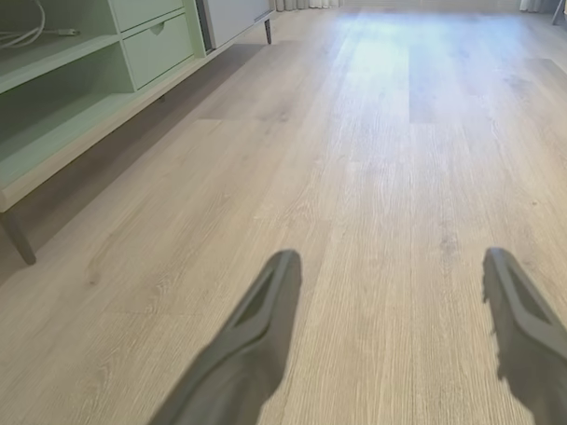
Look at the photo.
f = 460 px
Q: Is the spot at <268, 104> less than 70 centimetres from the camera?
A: no
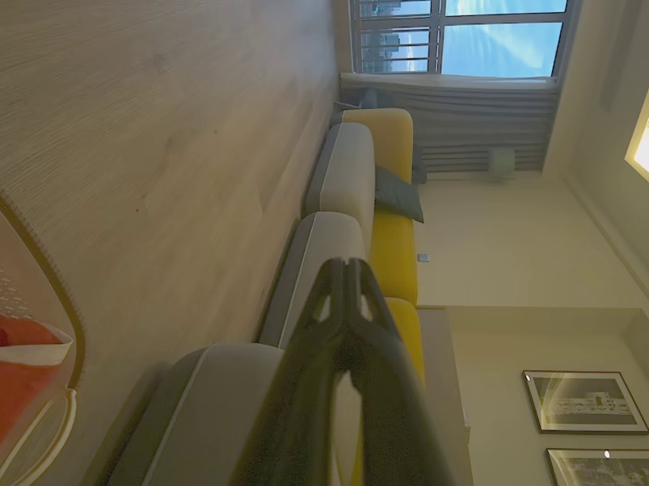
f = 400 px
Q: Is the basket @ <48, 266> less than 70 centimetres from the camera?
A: yes
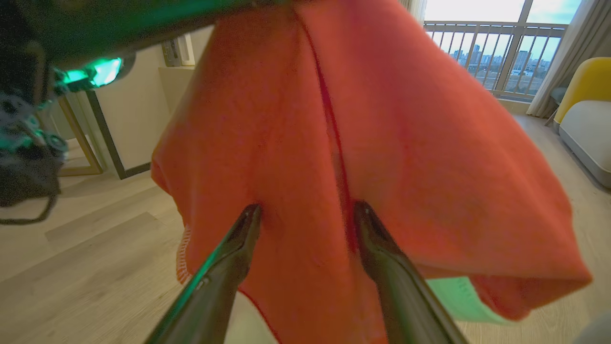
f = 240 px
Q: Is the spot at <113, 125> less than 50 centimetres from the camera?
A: no
